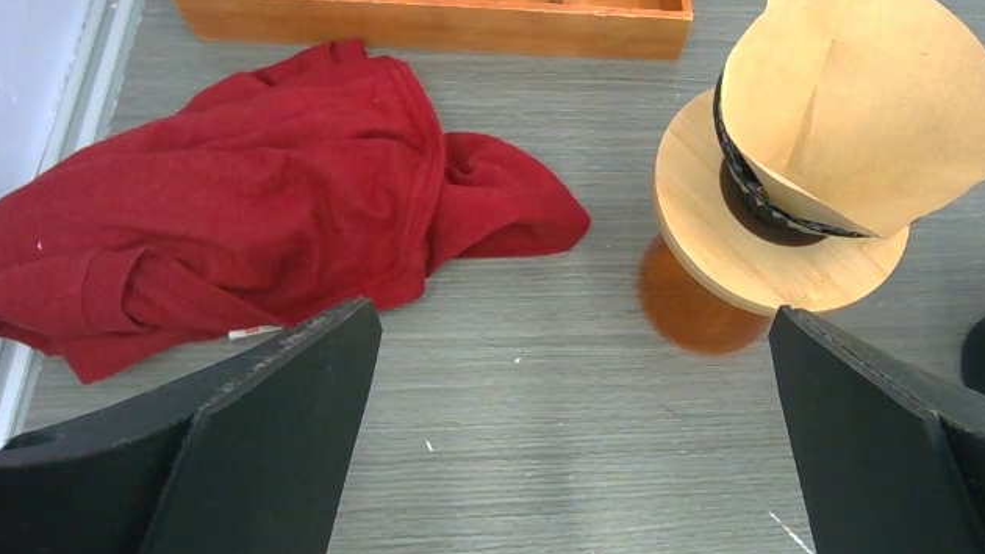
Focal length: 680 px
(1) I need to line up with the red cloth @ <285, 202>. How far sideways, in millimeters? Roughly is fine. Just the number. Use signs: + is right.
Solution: -164
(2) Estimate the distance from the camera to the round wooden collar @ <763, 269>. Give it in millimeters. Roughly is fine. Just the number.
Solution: 291
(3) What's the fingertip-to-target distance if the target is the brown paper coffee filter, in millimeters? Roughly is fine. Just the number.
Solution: 195
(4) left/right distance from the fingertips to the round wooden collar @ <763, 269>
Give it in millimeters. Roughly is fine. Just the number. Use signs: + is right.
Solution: 81
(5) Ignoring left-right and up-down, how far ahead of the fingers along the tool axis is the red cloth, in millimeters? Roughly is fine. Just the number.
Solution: 177
